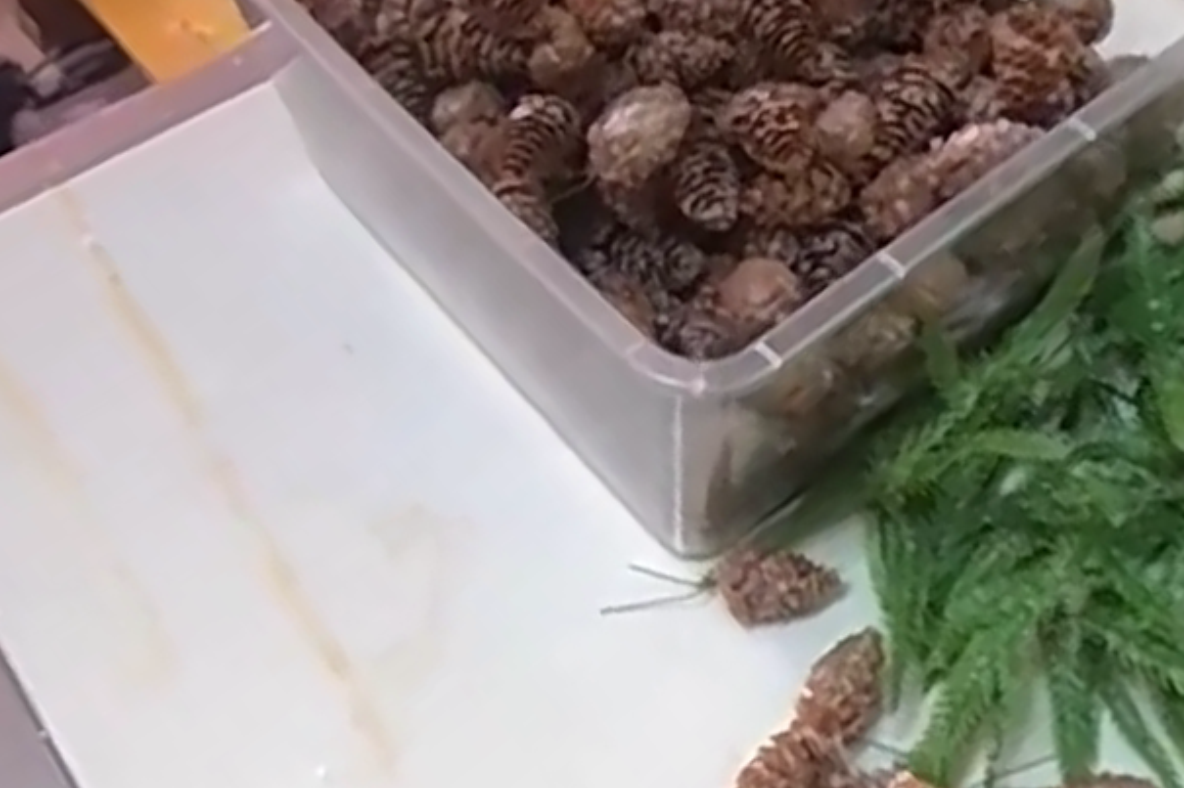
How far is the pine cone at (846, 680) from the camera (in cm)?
40.6
